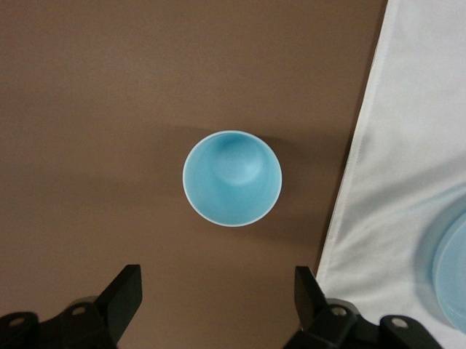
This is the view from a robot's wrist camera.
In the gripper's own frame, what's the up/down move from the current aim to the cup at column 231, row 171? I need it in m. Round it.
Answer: up 0.06
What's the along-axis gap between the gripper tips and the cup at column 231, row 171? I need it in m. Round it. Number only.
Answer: 0.14
